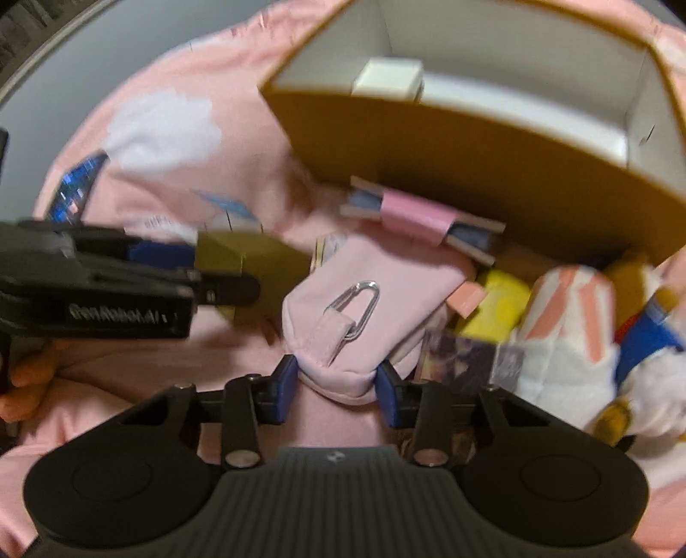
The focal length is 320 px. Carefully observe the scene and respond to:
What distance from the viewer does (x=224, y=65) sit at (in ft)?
1.003

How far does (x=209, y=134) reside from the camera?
0.221 m

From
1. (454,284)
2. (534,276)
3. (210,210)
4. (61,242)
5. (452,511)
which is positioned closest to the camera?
(452,511)

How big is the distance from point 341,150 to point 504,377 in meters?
0.180

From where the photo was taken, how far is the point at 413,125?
160mm

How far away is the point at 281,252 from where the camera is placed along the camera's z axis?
0.191 metres

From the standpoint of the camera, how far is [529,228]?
7.33 inches

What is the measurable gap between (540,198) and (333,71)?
0.203 metres

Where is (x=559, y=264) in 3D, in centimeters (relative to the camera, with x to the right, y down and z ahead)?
(16.3, -1.9, 19.5)

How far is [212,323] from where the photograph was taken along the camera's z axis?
0.598ft

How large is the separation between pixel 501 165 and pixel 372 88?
0.186 m

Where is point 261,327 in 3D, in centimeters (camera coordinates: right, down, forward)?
(-4.6, 2.3, 19.3)

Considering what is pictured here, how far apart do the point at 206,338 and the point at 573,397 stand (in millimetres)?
196

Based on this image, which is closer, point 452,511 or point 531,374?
point 452,511

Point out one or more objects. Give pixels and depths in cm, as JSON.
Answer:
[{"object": "soft pink pouch", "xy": [365, 317], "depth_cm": 16.7}]

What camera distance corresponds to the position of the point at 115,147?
222 mm

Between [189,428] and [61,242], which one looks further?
[61,242]

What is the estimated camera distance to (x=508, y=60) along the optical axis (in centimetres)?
24.2
